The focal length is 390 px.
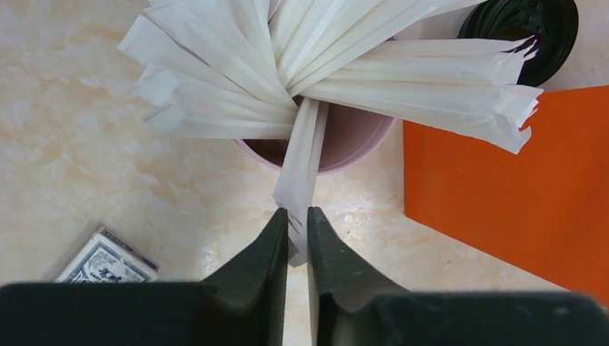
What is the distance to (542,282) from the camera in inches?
17.93

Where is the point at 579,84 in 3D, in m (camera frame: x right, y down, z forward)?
(0.307, -0.099, 0.431)

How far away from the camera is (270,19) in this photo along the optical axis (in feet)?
0.639

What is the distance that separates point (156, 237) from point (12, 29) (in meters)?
0.209

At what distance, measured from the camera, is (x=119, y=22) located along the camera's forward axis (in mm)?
323

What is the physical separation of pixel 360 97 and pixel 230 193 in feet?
0.622

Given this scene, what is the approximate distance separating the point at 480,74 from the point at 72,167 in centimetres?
32.5

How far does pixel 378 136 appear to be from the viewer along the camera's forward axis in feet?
0.739

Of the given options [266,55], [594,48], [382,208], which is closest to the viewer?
[266,55]

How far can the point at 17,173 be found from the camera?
1.056ft

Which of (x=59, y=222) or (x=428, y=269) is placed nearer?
(x=59, y=222)

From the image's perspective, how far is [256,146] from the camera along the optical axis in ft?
0.714

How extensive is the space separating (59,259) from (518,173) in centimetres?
37.3

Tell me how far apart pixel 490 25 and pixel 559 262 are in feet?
0.744

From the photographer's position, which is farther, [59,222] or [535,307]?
[59,222]

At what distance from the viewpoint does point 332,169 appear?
0.726 feet

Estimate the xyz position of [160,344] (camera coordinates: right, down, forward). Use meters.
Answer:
(-0.011, 0.013, 0.030)

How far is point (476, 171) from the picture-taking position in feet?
0.940

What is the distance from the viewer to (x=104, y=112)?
33.0 centimetres

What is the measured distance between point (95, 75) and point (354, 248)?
290 millimetres

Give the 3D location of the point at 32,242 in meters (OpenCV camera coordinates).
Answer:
(-0.237, 0.060, 0.332)

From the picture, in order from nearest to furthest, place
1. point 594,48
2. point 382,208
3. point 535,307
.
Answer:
point 535,307
point 382,208
point 594,48

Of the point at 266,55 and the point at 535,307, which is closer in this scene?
the point at 535,307
